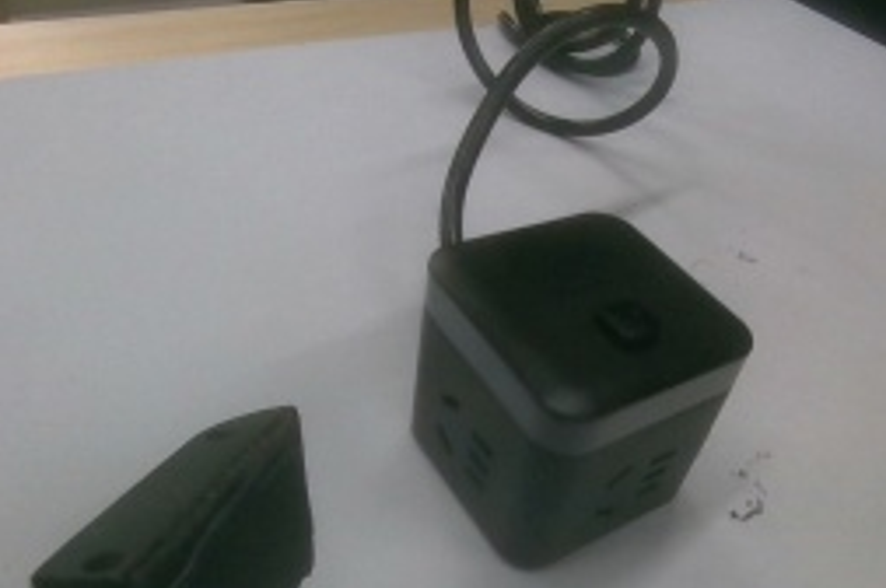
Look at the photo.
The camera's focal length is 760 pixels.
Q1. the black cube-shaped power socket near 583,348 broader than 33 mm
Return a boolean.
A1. True

